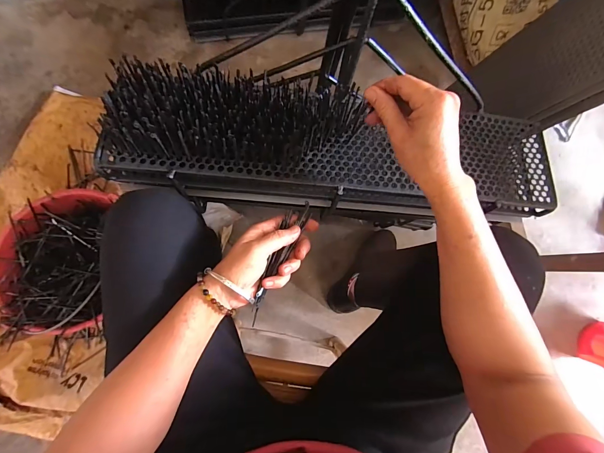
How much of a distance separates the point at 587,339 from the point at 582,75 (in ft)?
2.56

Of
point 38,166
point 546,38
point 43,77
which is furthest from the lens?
point 43,77

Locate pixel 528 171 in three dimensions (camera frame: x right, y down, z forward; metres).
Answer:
(0.329, -0.080, 0.434)

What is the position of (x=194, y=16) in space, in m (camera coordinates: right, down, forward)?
(-0.279, -0.543, 0.773)

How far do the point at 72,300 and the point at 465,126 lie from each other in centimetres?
72.4

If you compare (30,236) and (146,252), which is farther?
(30,236)

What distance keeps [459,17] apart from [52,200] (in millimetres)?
1076

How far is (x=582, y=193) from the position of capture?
0.92 meters

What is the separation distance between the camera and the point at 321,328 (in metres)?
0.79

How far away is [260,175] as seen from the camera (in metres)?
0.38

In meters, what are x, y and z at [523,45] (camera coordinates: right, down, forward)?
(0.391, -0.320, 0.529)

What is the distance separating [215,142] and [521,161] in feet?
1.42

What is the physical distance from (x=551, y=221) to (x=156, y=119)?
1.06 metres

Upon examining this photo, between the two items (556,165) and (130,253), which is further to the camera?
(556,165)

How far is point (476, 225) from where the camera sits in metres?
0.30

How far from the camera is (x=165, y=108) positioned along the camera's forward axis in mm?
344

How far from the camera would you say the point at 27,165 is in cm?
74.1

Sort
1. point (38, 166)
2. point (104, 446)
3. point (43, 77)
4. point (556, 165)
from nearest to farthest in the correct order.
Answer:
point (104, 446), point (38, 166), point (43, 77), point (556, 165)

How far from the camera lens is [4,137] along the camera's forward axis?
783 millimetres

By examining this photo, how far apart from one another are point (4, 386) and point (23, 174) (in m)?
0.50

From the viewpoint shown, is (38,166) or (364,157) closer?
(364,157)

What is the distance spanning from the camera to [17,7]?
0.80 metres

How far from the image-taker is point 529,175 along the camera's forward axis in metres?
0.43
